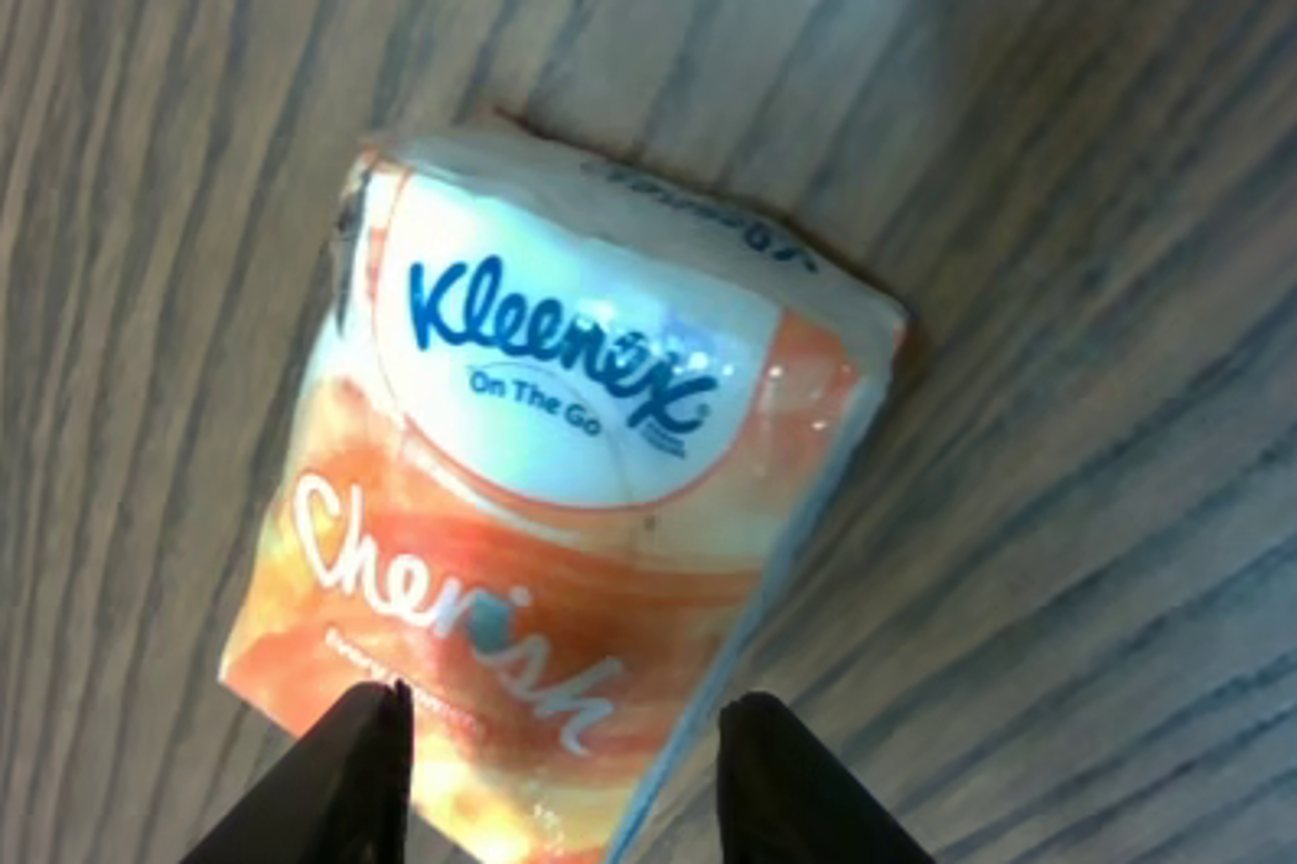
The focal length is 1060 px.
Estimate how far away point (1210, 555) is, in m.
0.104
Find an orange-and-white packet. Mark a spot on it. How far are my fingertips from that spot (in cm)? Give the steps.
Where the fingertips would meet: at (568, 742), depth ~ 9.5 cm
Orange-and-white packet: at (597, 373), depth ~ 9.3 cm
Forward = object depth - fingertip depth = 9.3 - 9.5 = -0.2 cm
Right of the fingertips ~ 0.3 cm
Down from the fingertips ~ -3.3 cm
Distance = sqrt(forward**2 + right**2 + down**2) = sqrt((-0.2)**2 + 0.3**2 + (-3.3)**2) = 3.3 cm
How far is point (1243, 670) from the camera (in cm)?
10.7
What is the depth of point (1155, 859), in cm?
11.8
